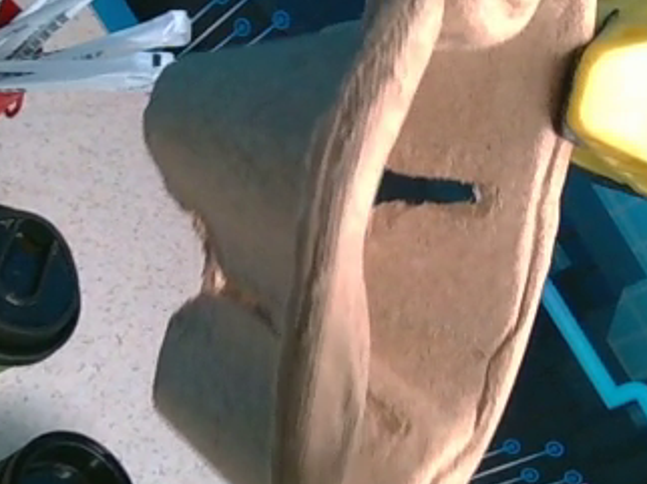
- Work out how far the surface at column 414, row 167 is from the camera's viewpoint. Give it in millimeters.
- 140 mm
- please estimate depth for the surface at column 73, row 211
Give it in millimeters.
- 618 mm
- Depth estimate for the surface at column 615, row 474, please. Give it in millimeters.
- 759 mm
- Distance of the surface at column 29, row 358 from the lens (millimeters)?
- 403 mm
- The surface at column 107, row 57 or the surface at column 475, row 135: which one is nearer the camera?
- the surface at column 475, row 135
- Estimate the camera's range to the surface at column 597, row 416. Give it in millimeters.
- 747 mm
